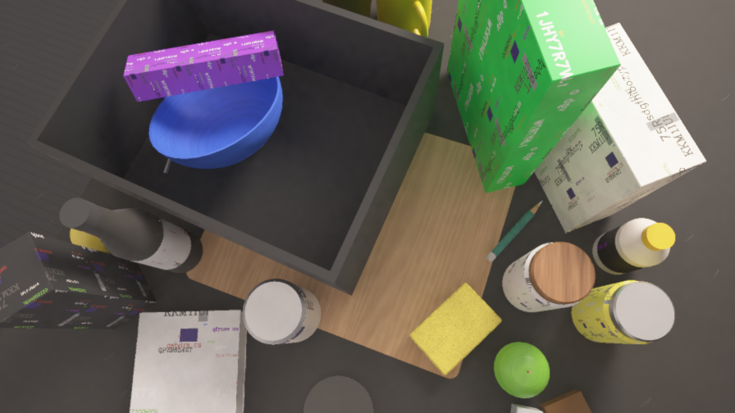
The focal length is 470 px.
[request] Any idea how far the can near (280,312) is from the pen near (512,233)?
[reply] The vector from the can near (280,312) to the pen near (512,233) has a length of 12.8 inches.
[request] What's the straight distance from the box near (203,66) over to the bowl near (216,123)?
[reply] A string stretched from the box near (203,66) to the bowl near (216,123) would measure 4.6 inches.
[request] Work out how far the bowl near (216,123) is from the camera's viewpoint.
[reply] The estimated depth of the bowl near (216,123) from the camera is 26.7 inches.
